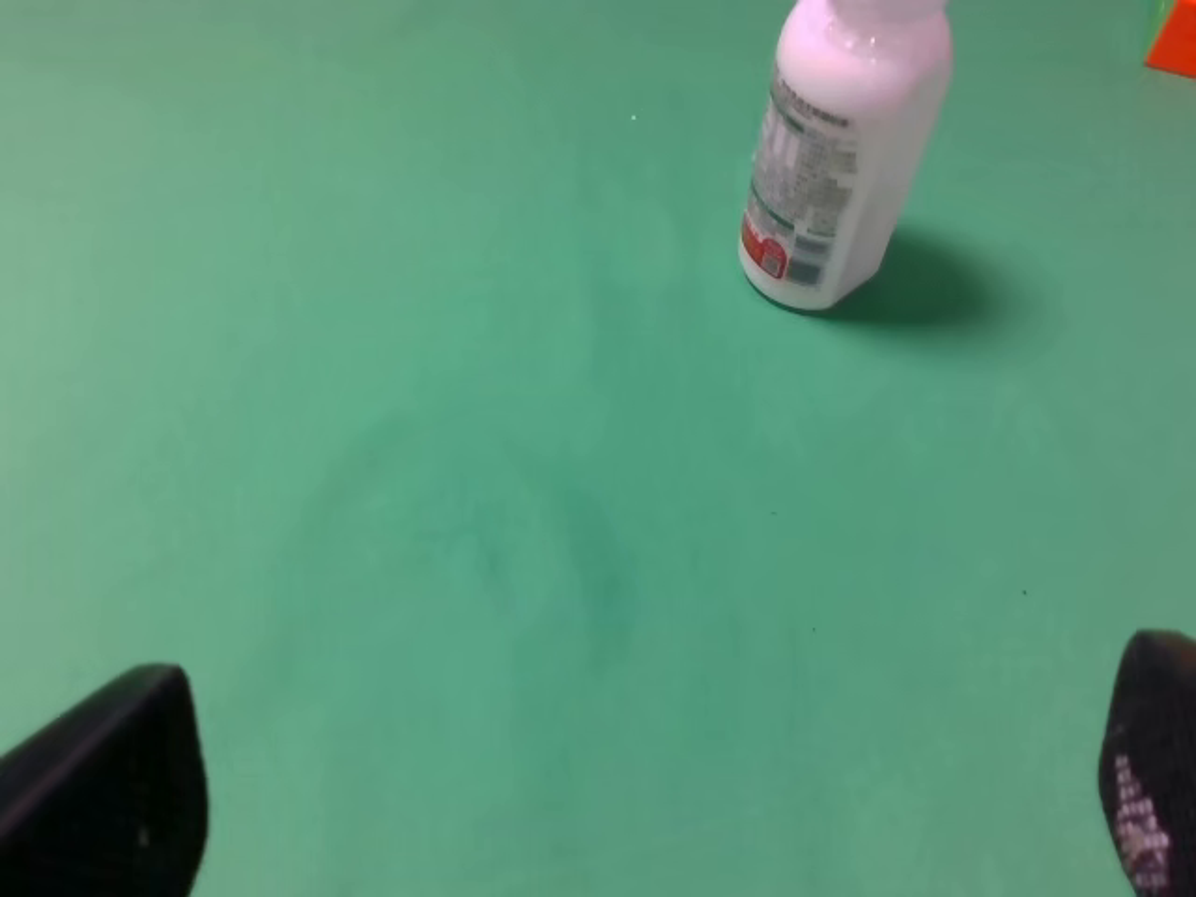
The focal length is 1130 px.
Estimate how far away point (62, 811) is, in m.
0.09
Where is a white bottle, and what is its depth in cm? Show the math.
Pixel: (862, 75)
Opposite edges: (762, 133), (916, 164)
Size in pixels = sqrt((916 - 762)^2 + (164 - 133)^2) = 157 px
Actual size ≈ 5.3 cm
Depth = focal length * actual size / size in pixels = 1130 * 5.3 / 157 = 38.1 cm
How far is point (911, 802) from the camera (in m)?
0.35
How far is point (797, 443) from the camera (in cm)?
41.9
